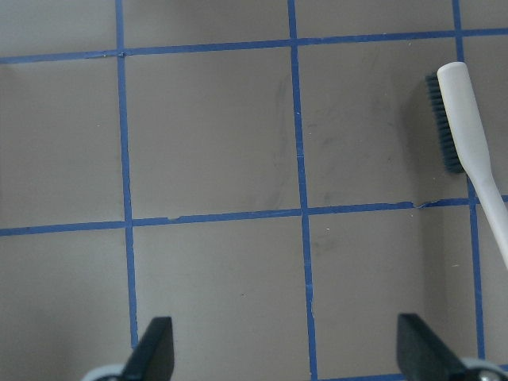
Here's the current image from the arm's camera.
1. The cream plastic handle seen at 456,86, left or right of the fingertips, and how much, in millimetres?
Right by 242 mm.
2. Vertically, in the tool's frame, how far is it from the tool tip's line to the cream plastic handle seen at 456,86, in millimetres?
Up by 161 mm.
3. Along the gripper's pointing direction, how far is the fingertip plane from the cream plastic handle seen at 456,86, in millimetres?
~320 mm.
